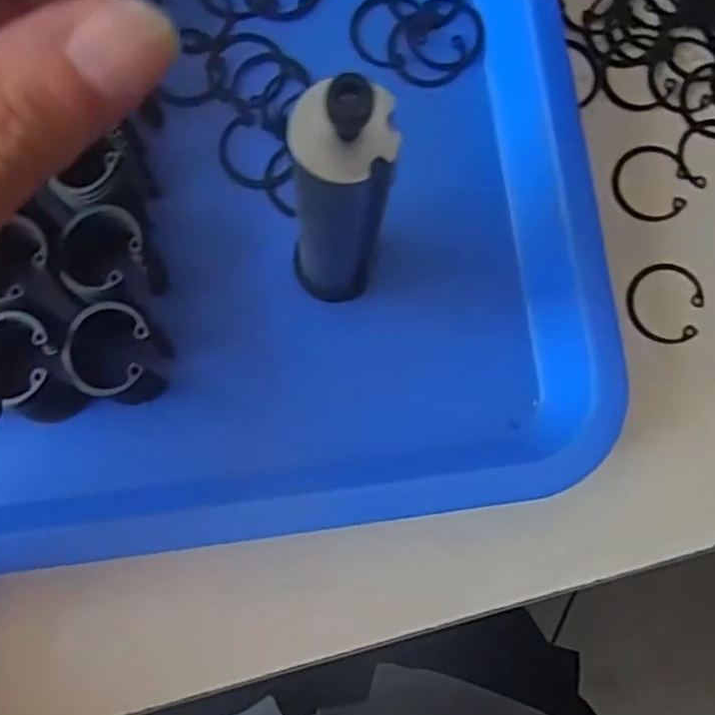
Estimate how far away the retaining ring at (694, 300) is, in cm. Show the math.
Opposite edges: (664, 262), (664, 344)
True size ≈ 3.7 cm
Size in the image = 344 - 262 = 82 px
Focal length ≈ 700 px
Distance = focal length · true size / size in the image = 700 · 3.7 / 82 = 31.6 cm
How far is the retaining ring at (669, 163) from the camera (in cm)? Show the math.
Opposite edges: (622, 154), (682, 211)
True size ≈ 3.8 cm
Size in the image = √((682 - 622)² + (211 - 154)²) = 83 px
Distance = focal length · true size / size in the image = 700 · 3.8 / 83 = 32.0 cm
